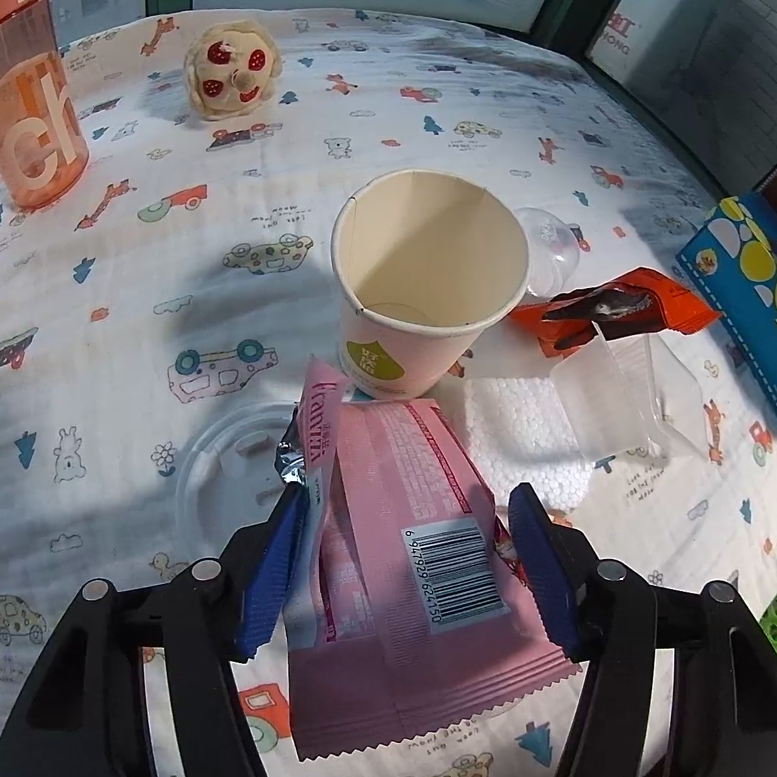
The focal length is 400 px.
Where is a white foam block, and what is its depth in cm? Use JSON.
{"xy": [510, 423], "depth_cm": 17.0}
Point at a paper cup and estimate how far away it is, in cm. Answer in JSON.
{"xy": [427, 252], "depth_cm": 16.6}
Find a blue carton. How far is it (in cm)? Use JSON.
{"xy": [743, 261], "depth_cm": 23.7}
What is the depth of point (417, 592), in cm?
9.7
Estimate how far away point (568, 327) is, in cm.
18.7
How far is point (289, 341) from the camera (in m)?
0.19
